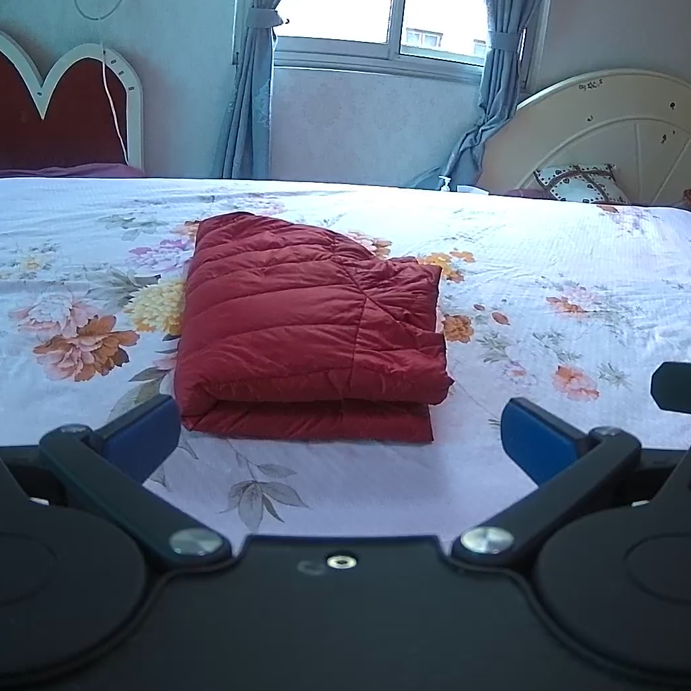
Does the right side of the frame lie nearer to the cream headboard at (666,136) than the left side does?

yes

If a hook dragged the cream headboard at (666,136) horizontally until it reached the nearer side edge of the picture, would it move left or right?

right

